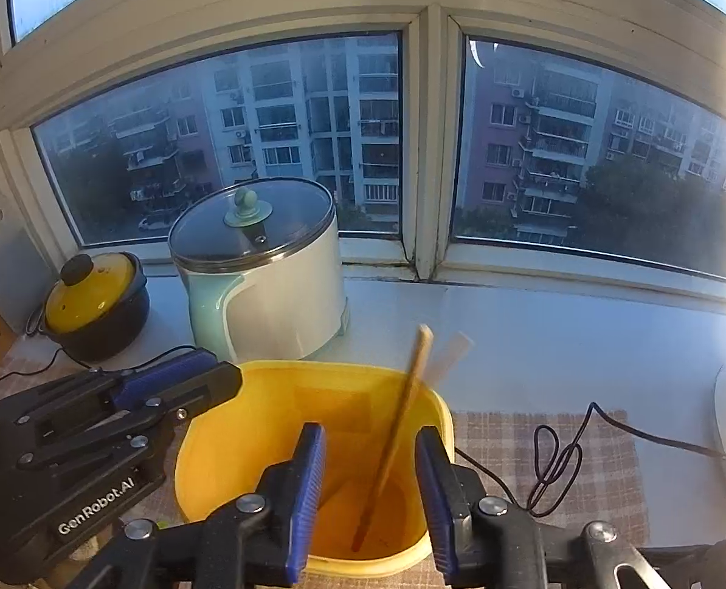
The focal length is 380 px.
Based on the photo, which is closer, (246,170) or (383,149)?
(383,149)

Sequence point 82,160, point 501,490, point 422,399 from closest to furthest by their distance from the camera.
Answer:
point 422,399
point 501,490
point 82,160

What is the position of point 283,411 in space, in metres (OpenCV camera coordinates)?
(-0.054, 0.077, 0.237)

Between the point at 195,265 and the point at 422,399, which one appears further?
the point at 195,265

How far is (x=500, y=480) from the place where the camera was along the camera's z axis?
11.05 inches

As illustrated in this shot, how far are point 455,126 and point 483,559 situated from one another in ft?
1.332

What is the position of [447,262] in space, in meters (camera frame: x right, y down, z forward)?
(0.113, -0.044, 0.496)

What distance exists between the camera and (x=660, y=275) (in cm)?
46.3

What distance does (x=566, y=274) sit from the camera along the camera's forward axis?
47.4 cm

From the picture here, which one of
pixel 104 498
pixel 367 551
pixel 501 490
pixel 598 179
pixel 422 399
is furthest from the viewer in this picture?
pixel 598 179

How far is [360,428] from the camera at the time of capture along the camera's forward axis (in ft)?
0.797

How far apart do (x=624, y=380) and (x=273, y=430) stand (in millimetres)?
382

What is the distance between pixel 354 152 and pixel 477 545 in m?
0.459

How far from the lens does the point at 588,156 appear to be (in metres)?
0.397

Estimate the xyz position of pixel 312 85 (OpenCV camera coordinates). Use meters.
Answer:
(-0.060, -0.253, 0.398)

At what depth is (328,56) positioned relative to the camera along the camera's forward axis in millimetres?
370

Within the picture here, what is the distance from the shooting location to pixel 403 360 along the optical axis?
15.59 inches

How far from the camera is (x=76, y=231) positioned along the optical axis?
0.576 metres

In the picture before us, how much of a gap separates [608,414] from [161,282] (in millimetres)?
628

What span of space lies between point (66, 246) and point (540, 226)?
0.830 metres

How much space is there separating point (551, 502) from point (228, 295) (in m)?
0.325

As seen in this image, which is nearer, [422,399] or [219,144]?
[422,399]

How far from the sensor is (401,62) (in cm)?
35.9
